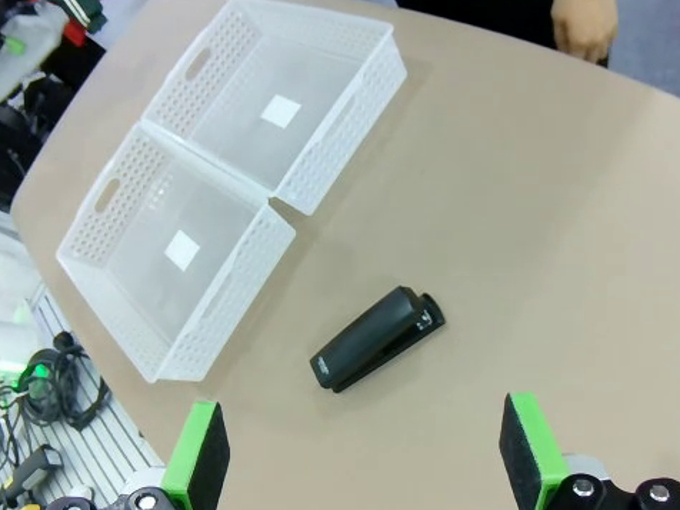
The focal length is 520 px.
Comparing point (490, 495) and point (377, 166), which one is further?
point (377, 166)

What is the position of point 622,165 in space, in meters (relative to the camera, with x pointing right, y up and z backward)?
(0.248, 0.081, -0.408)

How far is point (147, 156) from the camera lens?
66.2cm

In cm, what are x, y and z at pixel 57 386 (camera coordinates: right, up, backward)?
(-52.2, -23.9, -84.2)

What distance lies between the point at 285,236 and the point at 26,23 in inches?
21.29

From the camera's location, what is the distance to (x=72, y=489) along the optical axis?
0.774 m

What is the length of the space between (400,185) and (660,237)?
0.250m

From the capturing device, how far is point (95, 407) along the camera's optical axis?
793 millimetres

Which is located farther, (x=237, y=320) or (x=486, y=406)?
(x=237, y=320)

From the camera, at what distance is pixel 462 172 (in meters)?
0.481

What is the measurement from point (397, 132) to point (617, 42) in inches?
52.32

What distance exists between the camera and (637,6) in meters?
1.410

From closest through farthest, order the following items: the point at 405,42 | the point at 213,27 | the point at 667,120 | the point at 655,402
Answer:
the point at 655,402, the point at 667,120, the point at 405,42, the point at 213,27

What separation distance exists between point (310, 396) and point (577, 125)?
0.357 metres

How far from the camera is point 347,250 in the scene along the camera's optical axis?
509 millimetres

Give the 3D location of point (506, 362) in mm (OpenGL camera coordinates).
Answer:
(135, -87, -402)

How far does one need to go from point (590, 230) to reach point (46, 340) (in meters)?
0.980

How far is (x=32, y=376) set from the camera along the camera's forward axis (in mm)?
876

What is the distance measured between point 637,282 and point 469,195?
0.173 m

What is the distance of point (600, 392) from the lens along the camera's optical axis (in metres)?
0.359

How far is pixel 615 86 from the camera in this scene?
43.4cm

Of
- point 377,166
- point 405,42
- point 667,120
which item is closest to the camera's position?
point 667,120

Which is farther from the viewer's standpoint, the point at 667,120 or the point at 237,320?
the point at 237,320
